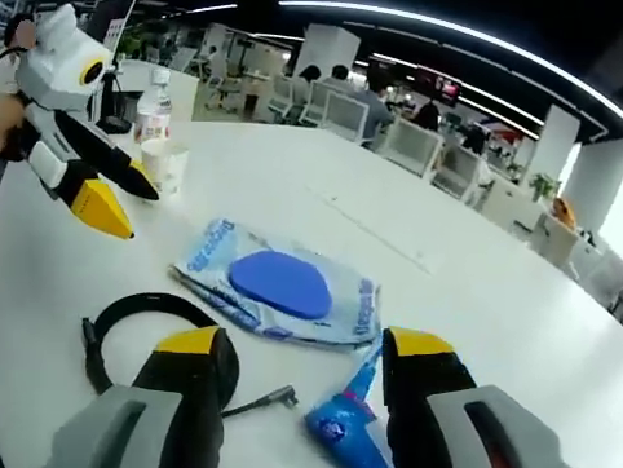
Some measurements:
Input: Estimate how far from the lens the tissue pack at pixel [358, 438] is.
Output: 14.2 cm
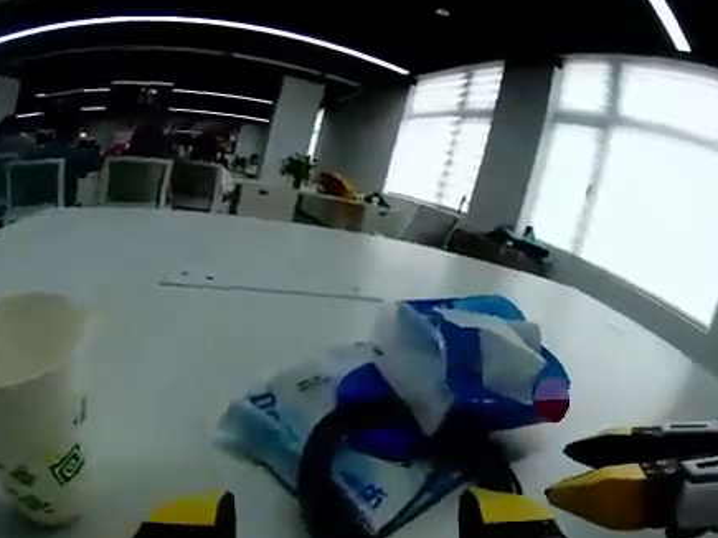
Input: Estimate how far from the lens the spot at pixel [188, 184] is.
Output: 258.9 cm
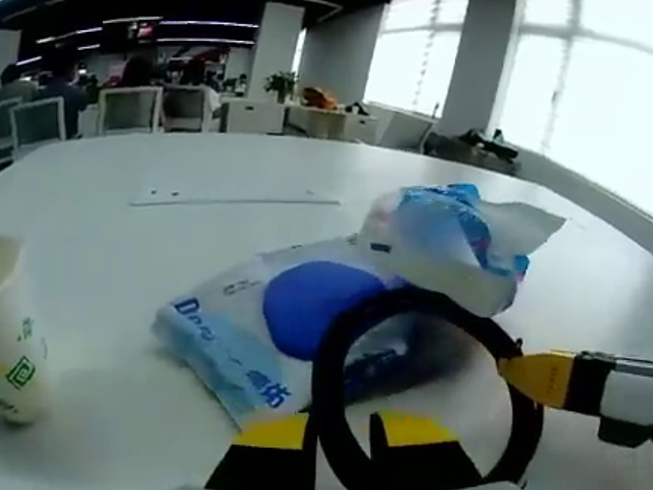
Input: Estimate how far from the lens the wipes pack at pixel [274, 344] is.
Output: 18.8 cm
